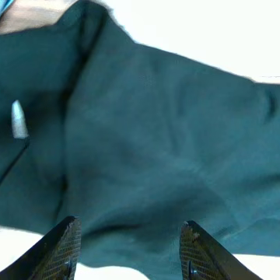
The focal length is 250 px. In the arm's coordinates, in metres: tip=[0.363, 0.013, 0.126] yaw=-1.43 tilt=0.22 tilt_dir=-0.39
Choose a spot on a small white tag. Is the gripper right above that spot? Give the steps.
Small white tag: pixel (19, 120)
Spot straight below the gripper: (115, 138)
Offset right in the picture ≈ -0.079 m
Offset up in the picture ≈ 0.017 m
Picture right, in the arm's axes = (cos(yaw), sin(yaw)) = (cos(-1.43), sin(-1.43)) = (0.140, -0.990)
Picture up, in the arm's axes = (-sin(yaw), cos(yaw)) = (0.990, 0.140)
Move = offset right × picture right + offset up × picture up = -0.079 × (0.140, -0.990) + 0.017 × (0.990, 0.140) = (0.006, 0.081) m
Target = tip + move = (0.363, 0.013) + (0.006, 0.081) = (0.369, 0.094) m
Length of the move = √(0.006² + 0.081²) = 0.081 m
Lined up (within 0.02 m)? 0.081 ≥ 0.02, so no
